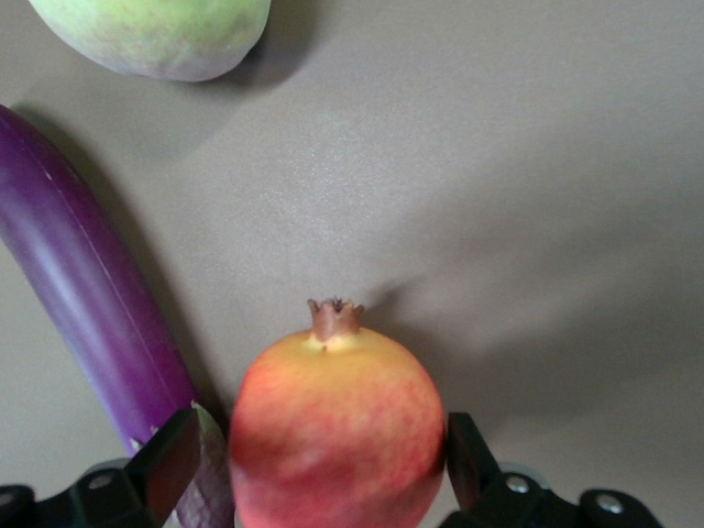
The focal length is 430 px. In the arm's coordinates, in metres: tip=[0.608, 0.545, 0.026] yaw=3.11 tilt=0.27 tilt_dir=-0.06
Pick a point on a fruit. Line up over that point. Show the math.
Fruit: pixel (329, 435)
Going straight down, the gripper lands at: (326, 420)
Gap right in the picture ≈ 0.014 m
Gap up in the picture ≈ 0.015 m (measured parallel to the ground, though from here the point appears below the landing spot)
Picture right, in the arm's axes = (cos(yaw), sin(yaw)) = (cos(3.11), sin(3.11)) = (-1.000, 0.032)
Picture up, in the arm's axes = (-sin(yaw), cos(yaw)) = (-0.032, -1.000)
Move = gap right × picture right + gap up × picture up = 0.014 × (-1.000, 0.032) + 0.015 × (-0.032, -1.000) = (-0.014, -0.015) m
New position = tip + move = (0.608, 0.545) + (-0.014, -0.015) = (0.594, 0.530) m
Distance to move = √((-0.014)² + (-0.015)²) = 0.021 m
Lined up already (within 0.02 m)? 0.021 ≥ 0.02, so no
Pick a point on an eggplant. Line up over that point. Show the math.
Eggplant: pixel (84, 296)
Going straight down, the gripper lands at: (326, 420)
Gap right in the picture ≈ -0.102 m
Gap up in the picture ≈ 0.047 m
Picture right, in the arm's axes = (cos(yaw), sin(yaw)) = (cos(3.11), sin(3.11)) = (-1.000, 0.032)
Picture up, in the arm's axes = (-sin(yaw), cos(yaw)) = (-0.032, -1.000)
Move = gap right × picture right + gap up × picture up = -0.102 × (-1.000, 0.032) + 0.047 × (-0.032, -1.000) = (0.100, -0.050) m
New position = tip + move = (0.608, 0.545) + (0.100, -0.050) = (0.708, 0.495) m
Distance to move = √(0.100² + (-0.050)²) = 0.112 m
Lined up already (within 0.02 m)? 0.112 ≥ 0.02, so no
